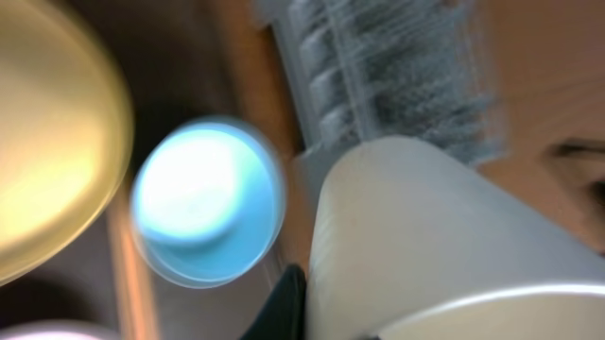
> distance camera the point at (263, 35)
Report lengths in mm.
343 millimeters.
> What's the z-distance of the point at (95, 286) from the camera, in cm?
21.4 centimeters.
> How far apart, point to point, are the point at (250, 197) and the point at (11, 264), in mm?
164 millimeters.
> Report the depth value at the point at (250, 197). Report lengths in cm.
28.5 centimeters.
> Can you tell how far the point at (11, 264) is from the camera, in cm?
17.4 centimeters.
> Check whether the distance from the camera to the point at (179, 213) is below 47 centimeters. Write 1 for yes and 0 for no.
1
